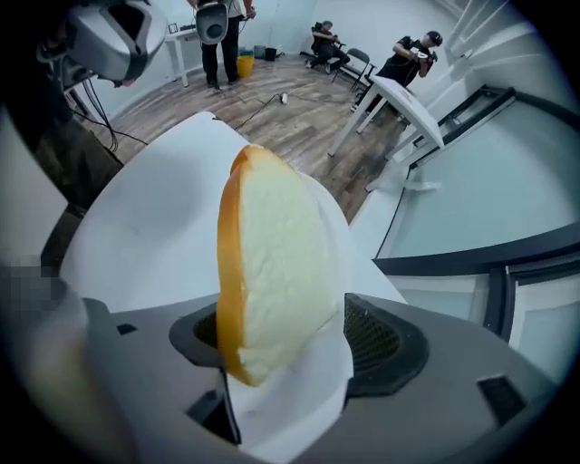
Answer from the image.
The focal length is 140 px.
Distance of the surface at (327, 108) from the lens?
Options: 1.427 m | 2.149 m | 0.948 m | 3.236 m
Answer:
1.427 m
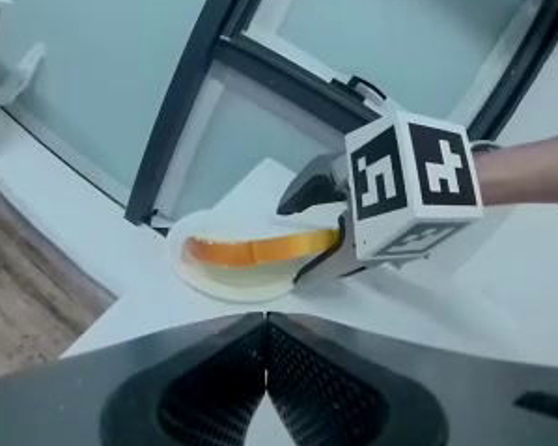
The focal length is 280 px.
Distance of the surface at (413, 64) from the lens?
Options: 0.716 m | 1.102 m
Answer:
0.716 m
